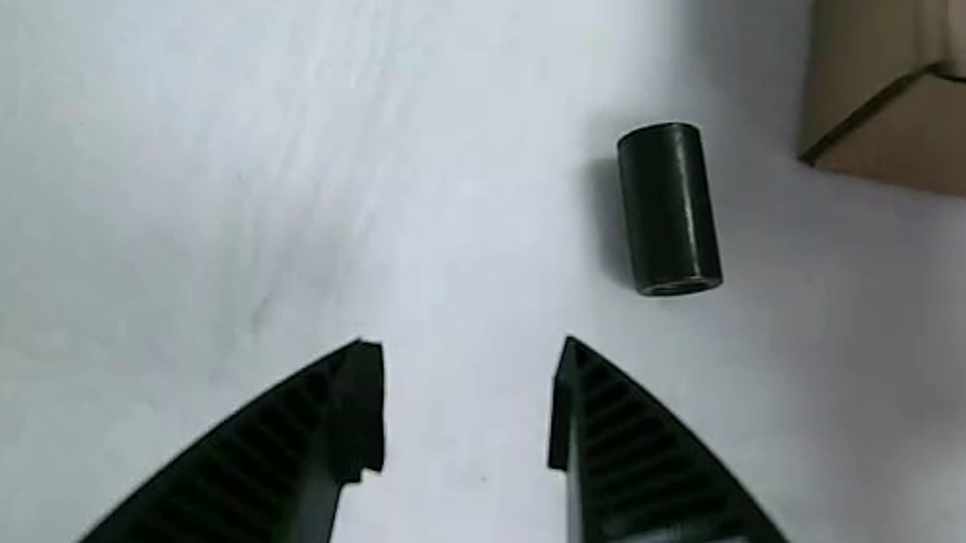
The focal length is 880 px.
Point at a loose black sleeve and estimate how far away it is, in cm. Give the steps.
Position in the image: (667, 211)
Opposite edges: (621, 217), (712, 203)
Span in pixels = √((712 − 621)² + (217 − 203)²) = 92 px
Physical span ≈ 1.9 cm
Distance from the camera = focal length × physical span ÷ span in pixels = 880 × 1.9 ÷ 92 = 18.2 cm
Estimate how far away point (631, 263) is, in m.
0.20
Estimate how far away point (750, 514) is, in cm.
9.2
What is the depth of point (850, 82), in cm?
18.7
